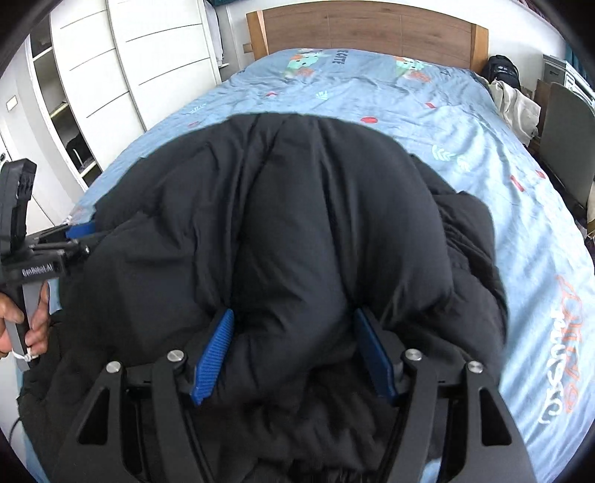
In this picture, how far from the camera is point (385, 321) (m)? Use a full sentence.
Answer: Point (385, 321) has a depth from the camera of 0.099 m.
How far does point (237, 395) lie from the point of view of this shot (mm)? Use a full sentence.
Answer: The range from the camera to point (237, 395) is 91 mm.
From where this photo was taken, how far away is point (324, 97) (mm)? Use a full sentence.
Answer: Point (324, 97) is at a depth of 591 mm.
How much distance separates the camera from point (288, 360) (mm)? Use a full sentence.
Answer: The camera sees point (288, 360) at a depth of 94 mm.
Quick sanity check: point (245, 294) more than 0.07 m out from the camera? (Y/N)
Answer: Y
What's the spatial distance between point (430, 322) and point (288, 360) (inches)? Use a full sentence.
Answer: The distance of point (430, 322) from point (288, 360) is about 2.8 in.
